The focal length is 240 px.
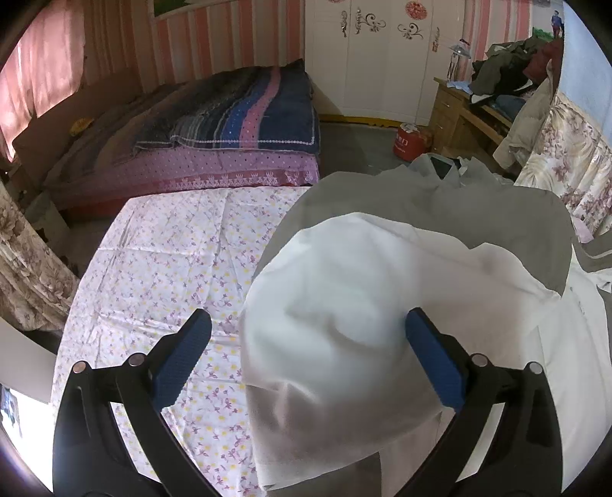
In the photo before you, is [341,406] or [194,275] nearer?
[341,406]

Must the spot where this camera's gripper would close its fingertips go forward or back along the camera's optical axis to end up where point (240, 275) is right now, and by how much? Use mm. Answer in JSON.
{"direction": "forward", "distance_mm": 72}

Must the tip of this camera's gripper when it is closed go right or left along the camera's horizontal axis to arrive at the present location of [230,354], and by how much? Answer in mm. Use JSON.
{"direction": "left", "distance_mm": 57}

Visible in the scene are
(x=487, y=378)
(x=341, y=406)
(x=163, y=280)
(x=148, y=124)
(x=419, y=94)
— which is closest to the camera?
(x=487, y=378)

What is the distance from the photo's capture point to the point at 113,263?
0.206m

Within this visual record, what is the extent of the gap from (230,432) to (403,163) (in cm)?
196.7

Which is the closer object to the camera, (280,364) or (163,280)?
(280,364)

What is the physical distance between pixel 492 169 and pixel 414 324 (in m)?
1.662

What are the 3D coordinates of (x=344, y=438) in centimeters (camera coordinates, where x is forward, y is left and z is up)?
(9.2, -2.0, -10.1)

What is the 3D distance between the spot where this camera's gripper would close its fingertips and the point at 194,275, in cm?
12.6

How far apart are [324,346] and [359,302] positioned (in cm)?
2.9

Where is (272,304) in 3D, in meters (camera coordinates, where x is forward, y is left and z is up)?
(0.124, 0.018, -0.032)

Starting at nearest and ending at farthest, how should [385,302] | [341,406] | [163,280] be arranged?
[341,406]
[385,302]
[163,280]

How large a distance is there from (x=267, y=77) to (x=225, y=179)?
1.250 metres

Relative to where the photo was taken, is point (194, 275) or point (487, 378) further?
point (194, 275)

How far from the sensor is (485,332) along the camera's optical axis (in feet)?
0.364

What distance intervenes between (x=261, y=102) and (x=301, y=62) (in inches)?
58.51

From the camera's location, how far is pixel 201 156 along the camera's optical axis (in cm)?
96.0

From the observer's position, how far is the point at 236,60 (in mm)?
2032

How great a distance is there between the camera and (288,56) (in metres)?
2.043

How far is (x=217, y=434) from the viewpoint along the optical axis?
11.6 cm

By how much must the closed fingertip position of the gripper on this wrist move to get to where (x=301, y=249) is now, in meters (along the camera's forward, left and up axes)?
(0.006, 0.003, 0.032)

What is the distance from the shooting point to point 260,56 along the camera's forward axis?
2.028m

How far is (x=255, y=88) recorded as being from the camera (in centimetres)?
133.5

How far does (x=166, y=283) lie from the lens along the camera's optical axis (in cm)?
19.4

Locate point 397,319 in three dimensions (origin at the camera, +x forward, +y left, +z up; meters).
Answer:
(0.114, -0.048, -0.039)

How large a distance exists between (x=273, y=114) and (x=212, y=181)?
1.438ft
